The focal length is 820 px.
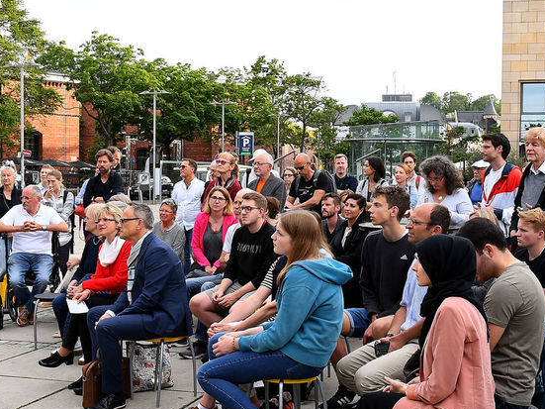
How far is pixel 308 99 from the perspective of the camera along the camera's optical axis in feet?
189

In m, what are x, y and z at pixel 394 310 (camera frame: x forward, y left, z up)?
(6.46, -0.96, -0.84)

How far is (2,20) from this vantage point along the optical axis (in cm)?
4602

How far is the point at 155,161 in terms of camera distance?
57.3 meters

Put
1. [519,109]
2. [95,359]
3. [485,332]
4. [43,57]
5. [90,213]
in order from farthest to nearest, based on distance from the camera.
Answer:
[43,57], [519,109], [90,213], [95,359], [485,332]

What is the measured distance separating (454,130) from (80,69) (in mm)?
27677

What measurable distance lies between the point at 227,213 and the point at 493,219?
4.47 metres

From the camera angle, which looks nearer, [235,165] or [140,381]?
[140,381]

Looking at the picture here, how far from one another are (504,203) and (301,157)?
3325 millimetres

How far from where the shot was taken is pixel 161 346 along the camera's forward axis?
6.56 m

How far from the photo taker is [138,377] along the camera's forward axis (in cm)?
687

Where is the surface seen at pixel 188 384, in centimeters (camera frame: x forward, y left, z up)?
(724, 74, -159)

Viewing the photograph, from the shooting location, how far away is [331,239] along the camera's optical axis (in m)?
8.05

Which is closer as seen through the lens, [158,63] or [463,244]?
[463,244]

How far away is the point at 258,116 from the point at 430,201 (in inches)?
1983

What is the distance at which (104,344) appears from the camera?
20.6 ft

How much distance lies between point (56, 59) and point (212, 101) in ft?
43.8

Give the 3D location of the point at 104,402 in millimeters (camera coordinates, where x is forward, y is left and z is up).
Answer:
(6349, 1297, -1529)

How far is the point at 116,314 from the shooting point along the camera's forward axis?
21.6ft

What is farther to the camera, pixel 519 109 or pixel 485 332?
pixel 519 109

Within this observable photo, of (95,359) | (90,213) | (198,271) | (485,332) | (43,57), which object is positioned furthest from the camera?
(43,57)

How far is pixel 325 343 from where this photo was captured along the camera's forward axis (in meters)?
5.25

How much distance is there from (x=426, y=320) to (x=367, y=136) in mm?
39151
